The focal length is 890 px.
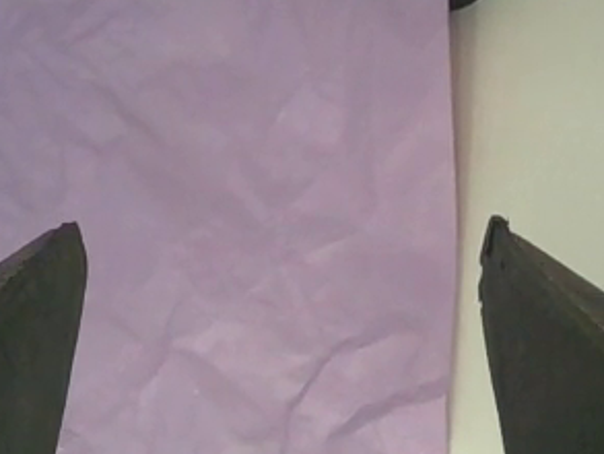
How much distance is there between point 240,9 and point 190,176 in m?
0.078

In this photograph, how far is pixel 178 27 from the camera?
1.328ft

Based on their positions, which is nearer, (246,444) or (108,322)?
(246,444)

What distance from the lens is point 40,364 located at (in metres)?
0.124

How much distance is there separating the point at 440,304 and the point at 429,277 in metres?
0.011

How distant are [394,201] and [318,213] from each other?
0.035 m

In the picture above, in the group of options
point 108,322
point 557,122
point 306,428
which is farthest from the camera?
point 108,322

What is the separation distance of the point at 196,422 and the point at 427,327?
0.376 ft

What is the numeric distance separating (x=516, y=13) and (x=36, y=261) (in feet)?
0.831

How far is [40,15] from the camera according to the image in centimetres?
44.7

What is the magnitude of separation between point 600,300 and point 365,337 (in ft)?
0.801

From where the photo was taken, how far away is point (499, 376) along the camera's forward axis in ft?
0.451

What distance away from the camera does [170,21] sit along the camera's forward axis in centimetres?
40.7

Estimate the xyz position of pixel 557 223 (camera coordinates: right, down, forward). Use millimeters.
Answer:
(91, -2, 321)

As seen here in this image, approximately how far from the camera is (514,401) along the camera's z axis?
0.130 metres

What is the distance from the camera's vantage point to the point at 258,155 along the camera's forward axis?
1.252 ft

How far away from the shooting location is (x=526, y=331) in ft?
0.403

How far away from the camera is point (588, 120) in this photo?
1.038ft

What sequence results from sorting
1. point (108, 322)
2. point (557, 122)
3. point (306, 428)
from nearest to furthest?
point (557, 122) → point (306, 428) → point (108, 322)

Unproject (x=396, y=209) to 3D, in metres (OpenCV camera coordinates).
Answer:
(0.037, -0.007, 0.348)

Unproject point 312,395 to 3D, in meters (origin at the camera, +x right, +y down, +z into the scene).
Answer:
(0.004, 0.067, 0.366)

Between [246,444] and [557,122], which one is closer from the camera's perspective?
[557,122]
